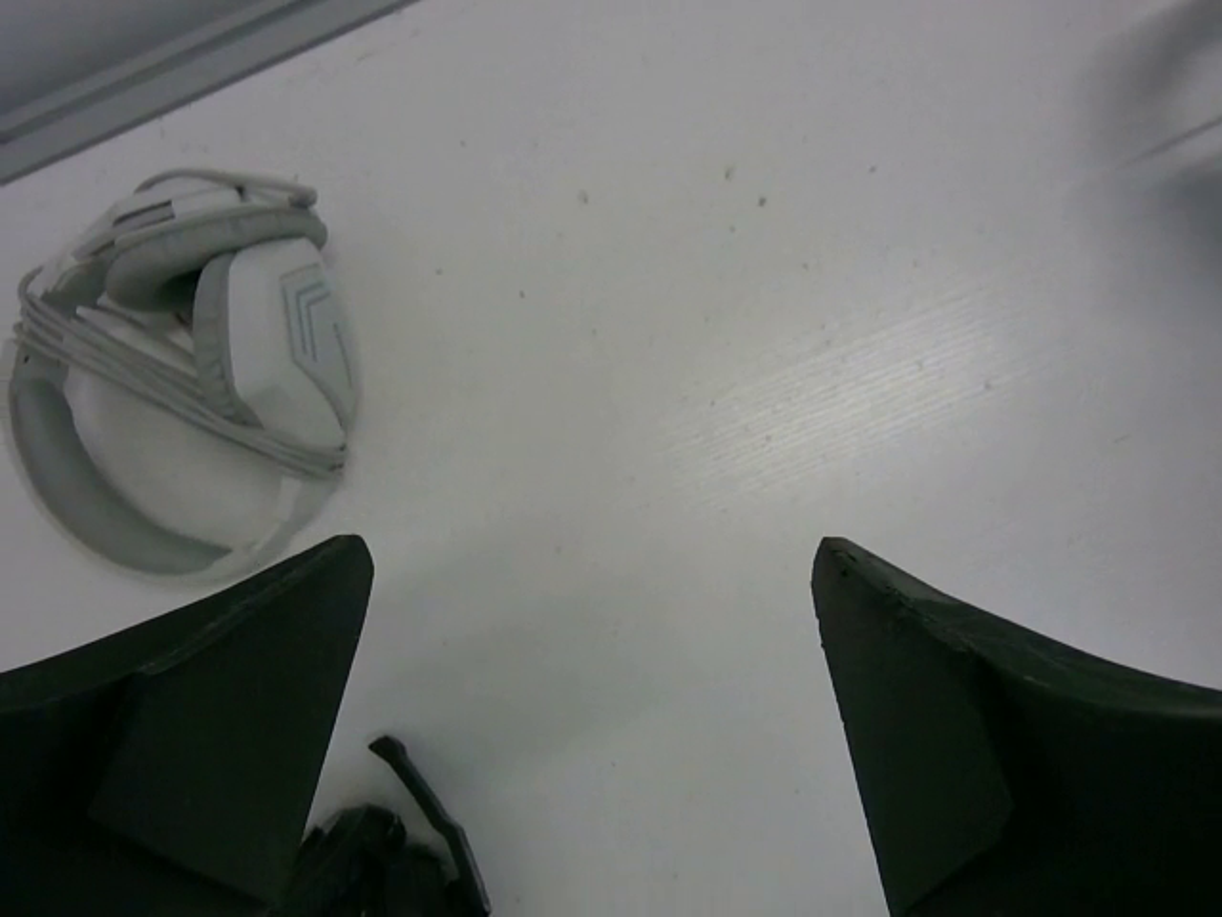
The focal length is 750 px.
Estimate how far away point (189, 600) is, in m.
0.445
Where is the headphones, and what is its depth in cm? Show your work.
Pixel: (210, 253)
Edges: (181, 170), (181, 577)
Size in the image = 577 - 170 = 407 px
Physical size ≈ 21.2 cm
Depth = focal length · physical size / size in the image = 750 · 21.2 / 407 = 39.1 cm
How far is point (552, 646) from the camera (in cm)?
43.7
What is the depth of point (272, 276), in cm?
36.3
